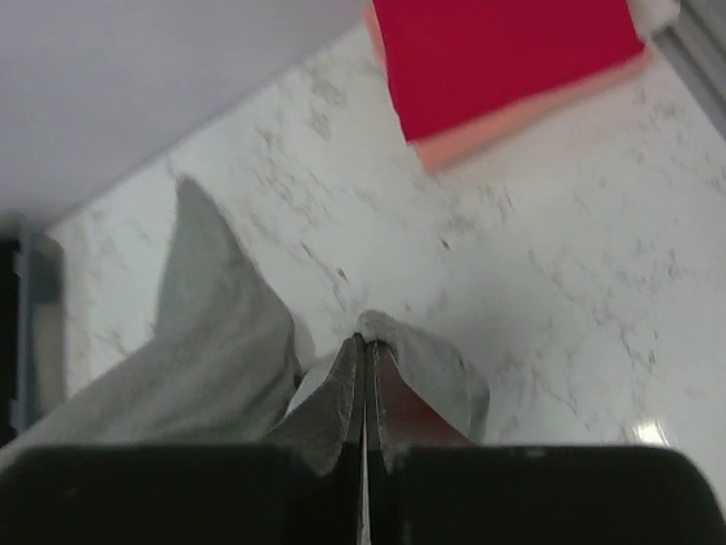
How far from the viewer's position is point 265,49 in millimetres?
683

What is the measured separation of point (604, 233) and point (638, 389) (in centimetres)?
14.9

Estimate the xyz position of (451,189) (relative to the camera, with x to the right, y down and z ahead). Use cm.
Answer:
(9.9, -9.3, 57.3)

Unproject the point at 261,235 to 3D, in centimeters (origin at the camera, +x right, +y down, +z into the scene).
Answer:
(-13.2, -4.9, 67.4)

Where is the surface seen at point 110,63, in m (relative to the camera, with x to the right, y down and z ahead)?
(-0.310, -0.257, 0.633)

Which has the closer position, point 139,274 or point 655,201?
point 655,201

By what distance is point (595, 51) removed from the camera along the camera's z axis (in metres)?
0.458

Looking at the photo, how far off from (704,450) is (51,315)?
868 millimetres

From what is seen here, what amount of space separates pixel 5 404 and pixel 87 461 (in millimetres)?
916

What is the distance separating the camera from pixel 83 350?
2.526 ft

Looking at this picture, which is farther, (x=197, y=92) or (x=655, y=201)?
(x=197, y=92)

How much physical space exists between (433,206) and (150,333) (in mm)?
433

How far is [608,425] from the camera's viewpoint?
0.449 meters

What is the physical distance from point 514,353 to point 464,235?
0.447 feet

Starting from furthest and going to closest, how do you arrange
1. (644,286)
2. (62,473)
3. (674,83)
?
(674,83) → (644,286) → (62,473)

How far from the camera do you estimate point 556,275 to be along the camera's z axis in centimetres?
50.0

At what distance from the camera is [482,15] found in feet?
1.645

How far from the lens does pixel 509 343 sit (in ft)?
1.655

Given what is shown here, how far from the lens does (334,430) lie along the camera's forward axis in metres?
0.082

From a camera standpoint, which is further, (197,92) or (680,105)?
(197,92)

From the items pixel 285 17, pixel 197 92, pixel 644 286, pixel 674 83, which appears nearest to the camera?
pixel 644 286

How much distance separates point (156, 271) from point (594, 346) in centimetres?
58.5

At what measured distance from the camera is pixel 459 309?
0.534m
